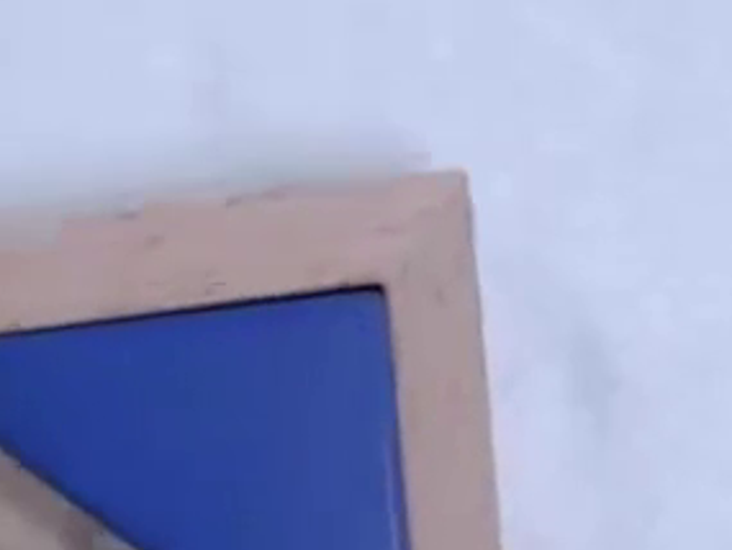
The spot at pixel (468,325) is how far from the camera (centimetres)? 12.2 centimetres.
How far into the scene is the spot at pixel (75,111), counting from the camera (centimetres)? 11.4 centimetres.
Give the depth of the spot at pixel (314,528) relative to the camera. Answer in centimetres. 11.9 centimetres.
